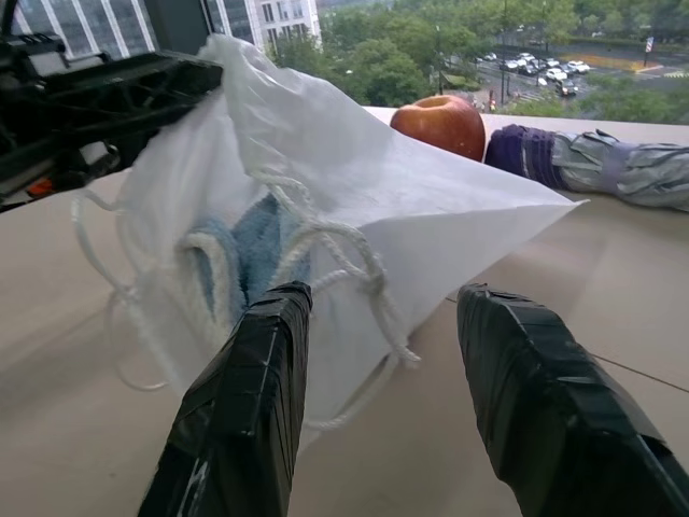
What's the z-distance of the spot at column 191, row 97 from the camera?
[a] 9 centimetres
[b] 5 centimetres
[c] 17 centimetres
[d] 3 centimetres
c
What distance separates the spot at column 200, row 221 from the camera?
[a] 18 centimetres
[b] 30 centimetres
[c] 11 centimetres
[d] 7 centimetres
a
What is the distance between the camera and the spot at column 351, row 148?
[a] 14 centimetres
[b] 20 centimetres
b
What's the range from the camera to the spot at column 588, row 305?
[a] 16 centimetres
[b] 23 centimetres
b
